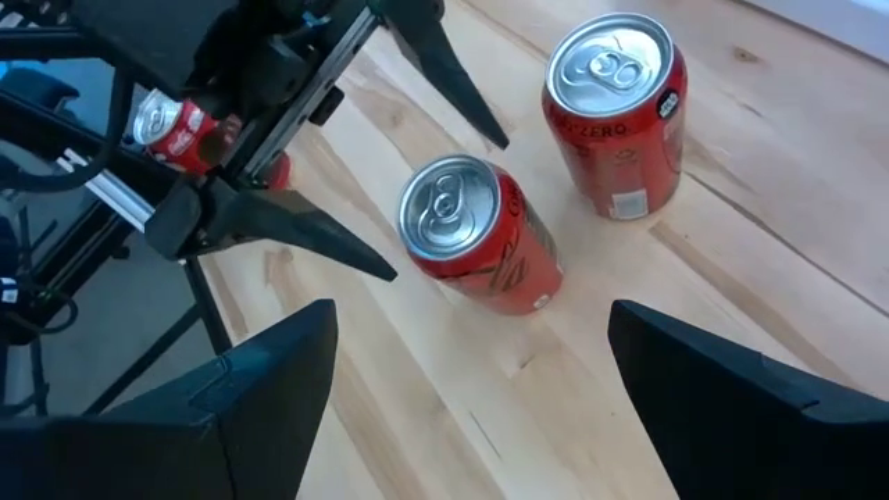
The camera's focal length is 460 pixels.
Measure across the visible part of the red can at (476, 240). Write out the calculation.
Real size ≈ 6.2 cm
Edge pixels: (426, 273), (531, 205)
Apparent size = √((531 − 426)² + (273 − 205)²) = 125 px
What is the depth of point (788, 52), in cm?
28.5
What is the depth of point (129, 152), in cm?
48.0
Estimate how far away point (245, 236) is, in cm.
19.4
